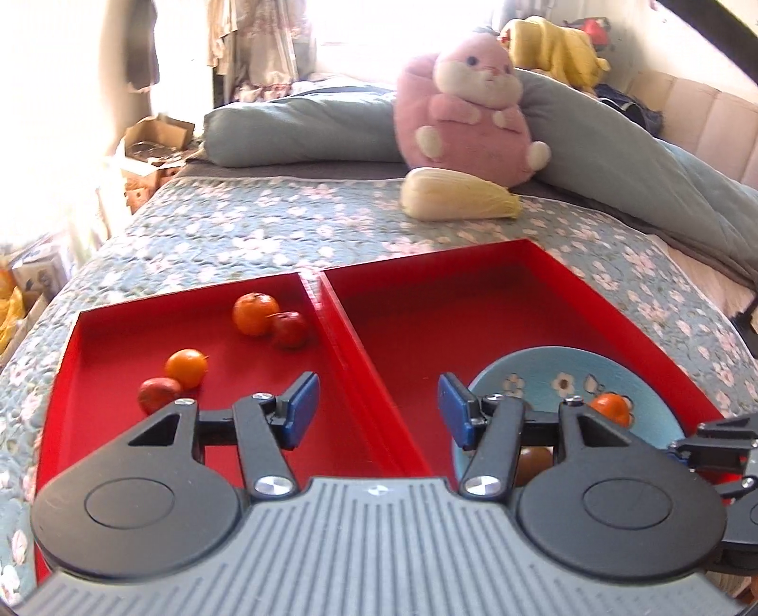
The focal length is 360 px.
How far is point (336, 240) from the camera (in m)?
0.465
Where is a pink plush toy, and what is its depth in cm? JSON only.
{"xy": [469, 119], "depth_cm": 60.5}
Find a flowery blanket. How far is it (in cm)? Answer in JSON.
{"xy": [237, 223], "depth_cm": 48.7}
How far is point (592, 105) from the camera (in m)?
0.655
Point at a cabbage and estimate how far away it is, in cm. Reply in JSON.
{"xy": [457, 195], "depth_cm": 51.4}
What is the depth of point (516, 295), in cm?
37.5
